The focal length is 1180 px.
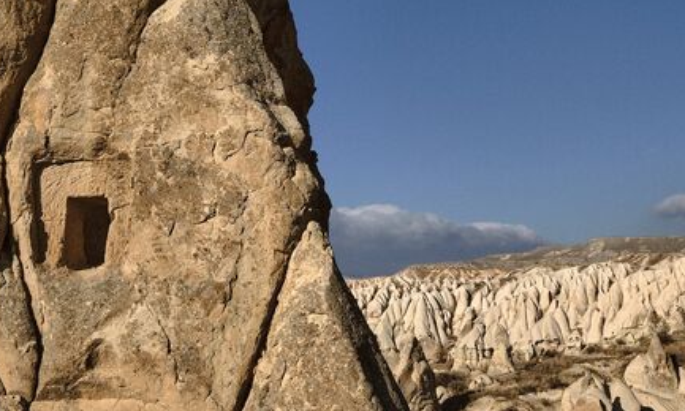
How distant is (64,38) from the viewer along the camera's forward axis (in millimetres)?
7894

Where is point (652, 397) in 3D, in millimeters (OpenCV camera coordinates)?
(7801, 4847, 29353)

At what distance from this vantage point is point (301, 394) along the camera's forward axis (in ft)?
23.2

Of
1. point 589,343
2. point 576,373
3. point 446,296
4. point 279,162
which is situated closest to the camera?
point 279,162

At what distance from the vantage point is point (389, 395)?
7.24 meters

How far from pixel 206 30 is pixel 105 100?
0.82 metres

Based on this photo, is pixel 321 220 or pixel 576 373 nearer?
pixel 321 220

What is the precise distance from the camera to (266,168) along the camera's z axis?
735 cm

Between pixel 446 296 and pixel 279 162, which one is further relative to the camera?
pixel 446 296

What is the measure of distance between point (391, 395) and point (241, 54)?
2373mm

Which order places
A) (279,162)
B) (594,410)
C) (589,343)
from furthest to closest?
1. (589,343)
2. (594,410)
3. (279,162)

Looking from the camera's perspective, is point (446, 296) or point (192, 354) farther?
point (446, 296)

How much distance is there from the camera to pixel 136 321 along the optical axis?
7627mm

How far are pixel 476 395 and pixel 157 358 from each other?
24171 mm

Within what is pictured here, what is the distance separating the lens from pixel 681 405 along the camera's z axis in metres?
29.7

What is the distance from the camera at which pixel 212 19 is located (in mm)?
7671

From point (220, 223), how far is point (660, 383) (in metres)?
26.9

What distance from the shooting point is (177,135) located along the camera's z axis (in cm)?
759

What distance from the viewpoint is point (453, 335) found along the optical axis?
5541 cm

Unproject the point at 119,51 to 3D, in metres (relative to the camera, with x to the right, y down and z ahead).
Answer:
(-1.46, -1.01, 7.82)

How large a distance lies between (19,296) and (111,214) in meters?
0.77

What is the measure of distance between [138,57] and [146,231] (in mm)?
1147

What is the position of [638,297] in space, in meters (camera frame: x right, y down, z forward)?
(13.85, 4.35, 54.50)
